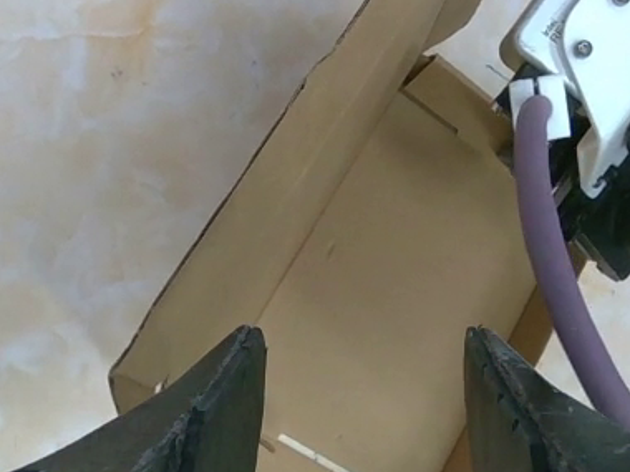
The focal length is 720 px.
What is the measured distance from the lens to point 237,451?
0.114 meters

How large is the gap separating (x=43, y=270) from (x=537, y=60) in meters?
0.229

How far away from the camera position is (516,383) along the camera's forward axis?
107 millimetres

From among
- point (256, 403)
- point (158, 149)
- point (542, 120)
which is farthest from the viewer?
point (158, 149)

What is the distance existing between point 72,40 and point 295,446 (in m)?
0.219

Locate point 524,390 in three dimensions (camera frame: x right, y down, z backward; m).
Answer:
(0.031, 0.023, -0.104)

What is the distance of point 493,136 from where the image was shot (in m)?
0.384

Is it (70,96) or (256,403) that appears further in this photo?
(70,96)

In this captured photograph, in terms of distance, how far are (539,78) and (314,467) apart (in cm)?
22.6

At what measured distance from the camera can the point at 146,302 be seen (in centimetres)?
33.8

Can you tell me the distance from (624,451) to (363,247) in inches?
11.34

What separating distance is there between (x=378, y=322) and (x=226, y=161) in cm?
11.2

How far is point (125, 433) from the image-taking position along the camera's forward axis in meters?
0.092

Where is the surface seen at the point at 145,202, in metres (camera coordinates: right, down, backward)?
(-0.079, -0.015, -0.341)

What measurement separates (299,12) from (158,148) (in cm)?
10.2

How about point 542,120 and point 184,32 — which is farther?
point 184,32

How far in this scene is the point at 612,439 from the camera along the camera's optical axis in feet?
0.282

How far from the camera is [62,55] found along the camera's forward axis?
33.6 centimetres

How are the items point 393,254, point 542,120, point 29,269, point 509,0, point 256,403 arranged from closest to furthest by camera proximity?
point 256,403, point 542,120, point 29,269, point 393,254, point 509,0

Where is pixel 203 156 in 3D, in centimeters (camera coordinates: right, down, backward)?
(-5.3, -3.8, -35.1)

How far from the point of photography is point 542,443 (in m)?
0.084

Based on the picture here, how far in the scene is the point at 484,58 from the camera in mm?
403

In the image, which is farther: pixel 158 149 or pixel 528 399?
pixel 158 149
